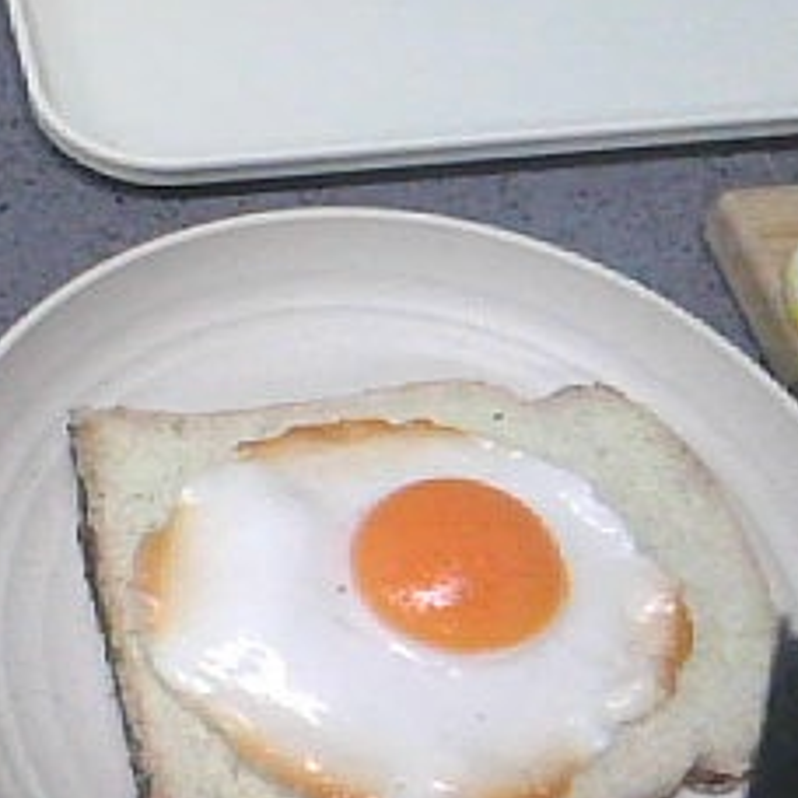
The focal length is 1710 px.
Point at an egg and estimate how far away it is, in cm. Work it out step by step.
Pixel: (411, 614)
Opposite edges: (244, 445), (568, 779)
Apparent span = √((568 − 244)² + (779 − 445)²) = 465 px
True span ≈ 8.9 cm
Distance = focal length × true span ÷ apparent span = 1710 × 8.9 ÷ 465 = 32.7 cm
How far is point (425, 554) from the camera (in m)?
0.330
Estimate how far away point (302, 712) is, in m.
0.311
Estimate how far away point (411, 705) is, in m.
0.314
